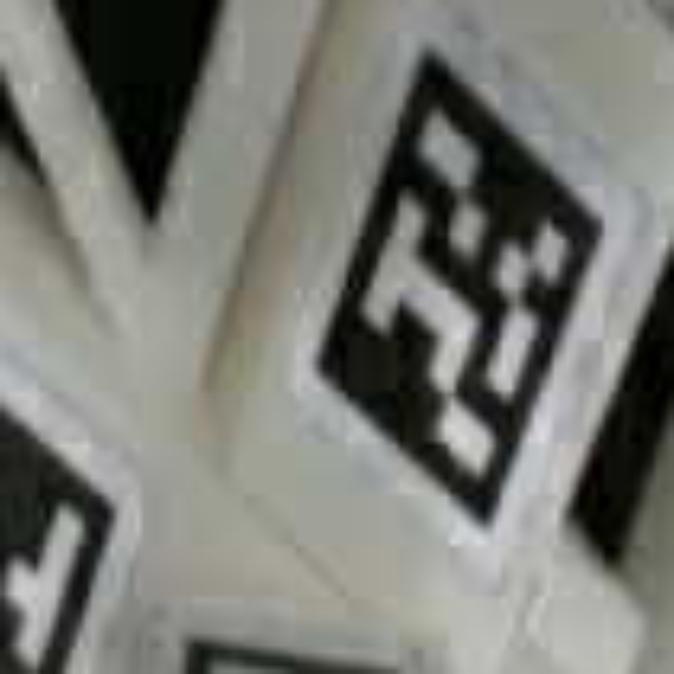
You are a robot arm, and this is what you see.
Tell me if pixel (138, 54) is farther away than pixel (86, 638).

yes

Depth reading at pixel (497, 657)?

10.8 cm, roughly.

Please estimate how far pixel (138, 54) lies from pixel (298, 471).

9.7 cm

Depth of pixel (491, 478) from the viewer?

It's roughly 10.5 cm from the lens.

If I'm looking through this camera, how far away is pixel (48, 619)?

Maybe 10.2 cm.

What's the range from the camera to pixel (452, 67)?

9.6 cm, roughly.

